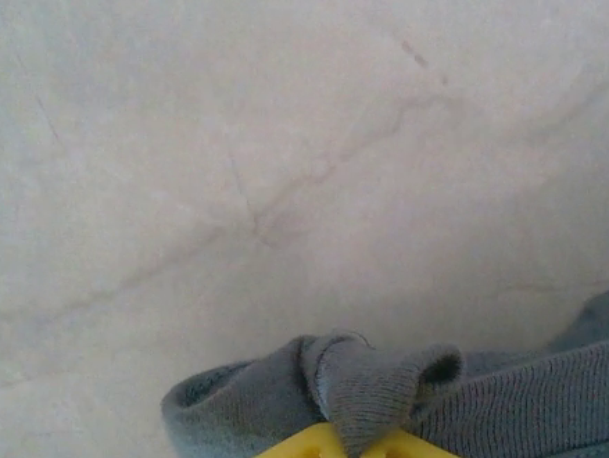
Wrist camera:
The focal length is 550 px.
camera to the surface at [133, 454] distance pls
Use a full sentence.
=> The distance from the camera to the surface at [133, 454] comes out to 14.6 centimetres.
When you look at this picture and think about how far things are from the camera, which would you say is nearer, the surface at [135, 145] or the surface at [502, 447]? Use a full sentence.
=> The nearer to the camera, of the surface at [135, 145] and the surface at [502, 447], is the surface at [502, 447].
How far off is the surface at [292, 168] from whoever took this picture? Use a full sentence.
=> From the viewpoint of this photo, the surface at [292, 168] is 15.2 centimetres away.
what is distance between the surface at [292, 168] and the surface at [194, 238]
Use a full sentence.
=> Taking depth into account, the surface at [292, 168] and the surface at [194, 238] are 3.2 centimetres apart.
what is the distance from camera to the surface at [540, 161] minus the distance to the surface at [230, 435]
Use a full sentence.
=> Relative to the surface at [230, 435], the surface at [540, 161] is further back by 5.2 centimetres.
